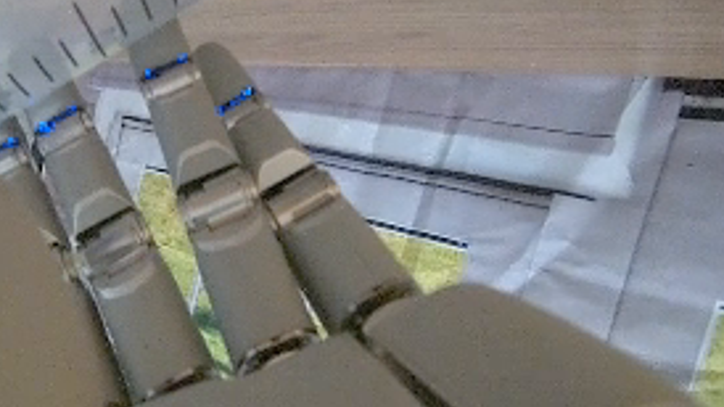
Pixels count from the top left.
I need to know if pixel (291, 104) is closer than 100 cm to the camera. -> Yes
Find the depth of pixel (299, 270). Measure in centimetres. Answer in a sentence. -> Pixel (299, 270) sits about 11.9 cm away.
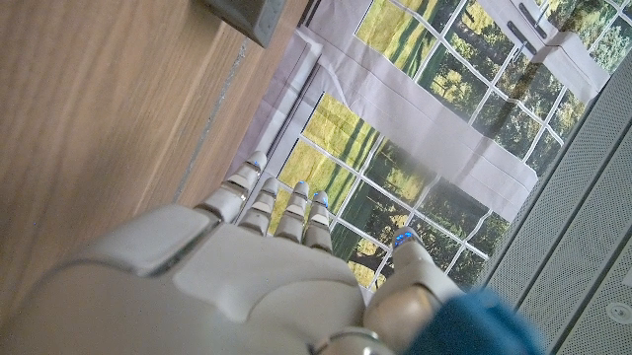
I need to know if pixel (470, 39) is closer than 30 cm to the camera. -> No
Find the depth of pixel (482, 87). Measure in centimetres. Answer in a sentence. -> Pixel (482, 87) sits about 60.9 cm away.
